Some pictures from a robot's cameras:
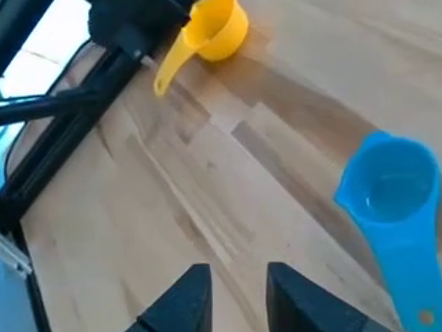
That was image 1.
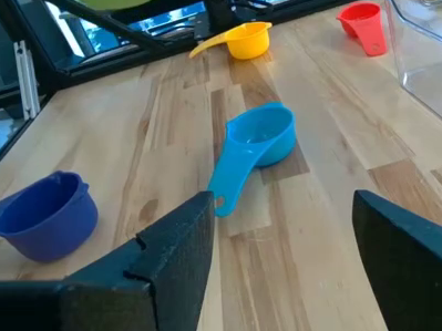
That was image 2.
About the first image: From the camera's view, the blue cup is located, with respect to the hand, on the right.
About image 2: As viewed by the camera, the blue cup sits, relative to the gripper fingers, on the left.
